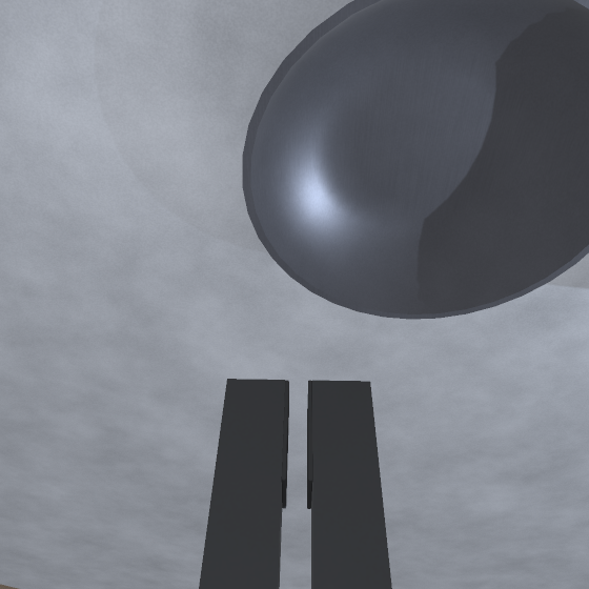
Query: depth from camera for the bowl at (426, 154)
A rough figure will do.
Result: The depth is 21 cm.
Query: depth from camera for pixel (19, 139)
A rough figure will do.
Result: The depth is 21 cm.
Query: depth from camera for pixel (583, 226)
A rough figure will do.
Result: The depth is 20 cm.
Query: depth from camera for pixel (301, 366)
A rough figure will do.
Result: The depth is 31 cm.
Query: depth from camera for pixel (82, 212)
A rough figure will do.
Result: The depth is 24 cm.
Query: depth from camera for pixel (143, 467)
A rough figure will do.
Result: The depth is 41 cm.
